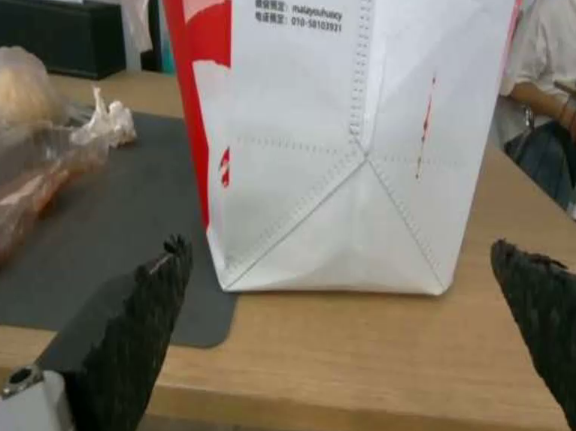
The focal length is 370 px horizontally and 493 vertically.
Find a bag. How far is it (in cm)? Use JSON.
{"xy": [328, 132], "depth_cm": 26.1}
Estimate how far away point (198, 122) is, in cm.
28.0
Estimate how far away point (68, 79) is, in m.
0.681
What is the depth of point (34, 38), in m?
0.669
